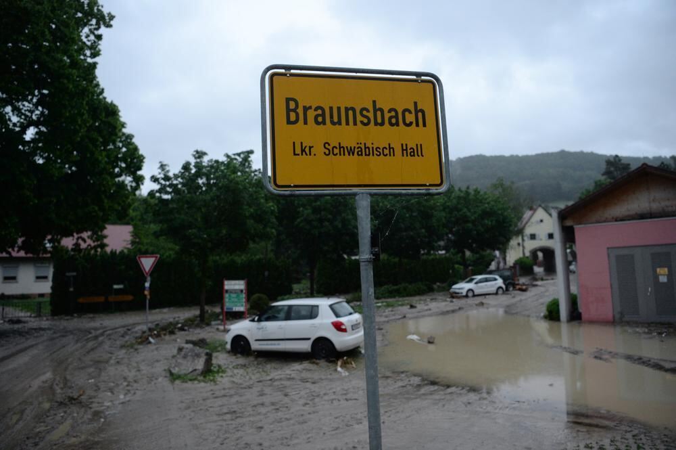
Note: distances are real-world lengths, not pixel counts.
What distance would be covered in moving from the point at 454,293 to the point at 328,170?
1185 inches

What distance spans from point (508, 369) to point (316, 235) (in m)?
19.9

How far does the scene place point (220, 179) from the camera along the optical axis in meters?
19.0

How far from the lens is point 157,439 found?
6172mm

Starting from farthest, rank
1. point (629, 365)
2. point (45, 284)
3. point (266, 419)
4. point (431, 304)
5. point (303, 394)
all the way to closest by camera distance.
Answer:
point (45, 284)
point (431, 304)
point (629, 365)
point (303, 394)
point (266, 419)

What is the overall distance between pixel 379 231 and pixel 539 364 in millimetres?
9458

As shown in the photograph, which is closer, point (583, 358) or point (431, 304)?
point (583, 358)

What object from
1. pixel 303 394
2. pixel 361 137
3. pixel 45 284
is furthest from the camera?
pixel 45 284

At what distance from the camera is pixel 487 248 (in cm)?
4106

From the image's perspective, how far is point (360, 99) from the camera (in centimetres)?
277

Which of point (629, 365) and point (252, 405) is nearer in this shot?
point (252, 405)

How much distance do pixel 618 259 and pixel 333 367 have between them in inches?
437

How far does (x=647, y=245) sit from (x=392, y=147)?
15882 mm

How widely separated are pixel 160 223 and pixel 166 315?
7679 millimetres

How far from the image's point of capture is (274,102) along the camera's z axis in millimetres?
2658

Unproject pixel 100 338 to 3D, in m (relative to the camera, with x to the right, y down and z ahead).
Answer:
(-8.37, 4.00, 16.05)

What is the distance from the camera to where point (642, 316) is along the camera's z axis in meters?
15.2

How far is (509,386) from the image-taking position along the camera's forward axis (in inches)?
340

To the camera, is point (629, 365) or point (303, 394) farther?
point (629, 365)

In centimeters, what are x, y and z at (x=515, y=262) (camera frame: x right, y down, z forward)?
(2146, 458, 5509)

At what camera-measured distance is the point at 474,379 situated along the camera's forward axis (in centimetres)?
925

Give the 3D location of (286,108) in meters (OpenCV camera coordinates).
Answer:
(-0.30, -0.68, 2.66)

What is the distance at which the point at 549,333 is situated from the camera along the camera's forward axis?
14.9 metres
